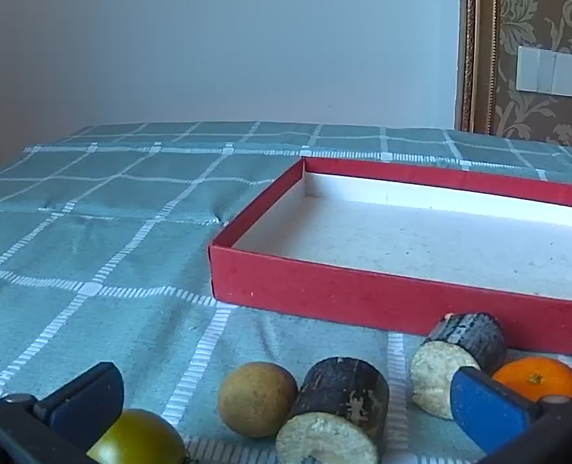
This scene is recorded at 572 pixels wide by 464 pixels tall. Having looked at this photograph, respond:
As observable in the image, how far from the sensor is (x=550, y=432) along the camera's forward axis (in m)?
0.078

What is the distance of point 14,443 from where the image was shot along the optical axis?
0.074 meters

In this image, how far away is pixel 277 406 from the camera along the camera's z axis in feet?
0.556

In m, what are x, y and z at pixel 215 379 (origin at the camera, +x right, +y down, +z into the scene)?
(-0.031, 0.065, 0.212)

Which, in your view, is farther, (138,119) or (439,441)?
(138,119)

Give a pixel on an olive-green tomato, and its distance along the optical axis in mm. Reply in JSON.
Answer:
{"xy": [140, 453], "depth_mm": 139}

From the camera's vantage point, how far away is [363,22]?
2.815 feet

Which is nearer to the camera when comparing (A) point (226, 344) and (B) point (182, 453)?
(B) point (182, 453)

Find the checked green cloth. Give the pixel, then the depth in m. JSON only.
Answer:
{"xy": [36, 280], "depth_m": 0.291}

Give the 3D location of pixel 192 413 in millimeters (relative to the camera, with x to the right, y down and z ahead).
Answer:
(-38, 74, 191)

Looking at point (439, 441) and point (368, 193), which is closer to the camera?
point (439, 441)

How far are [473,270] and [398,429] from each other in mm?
149

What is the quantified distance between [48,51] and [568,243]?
914 millimetres

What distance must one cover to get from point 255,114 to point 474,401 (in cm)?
85.1

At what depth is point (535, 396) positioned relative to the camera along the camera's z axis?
5.88 inches

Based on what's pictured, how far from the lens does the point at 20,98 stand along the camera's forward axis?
2.831 ft

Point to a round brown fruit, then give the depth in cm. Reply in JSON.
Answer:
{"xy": [258, 400], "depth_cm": 16.9}

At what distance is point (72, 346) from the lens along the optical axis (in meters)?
0.231

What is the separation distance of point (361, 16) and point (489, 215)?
24.13 inches

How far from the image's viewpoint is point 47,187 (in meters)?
0.456
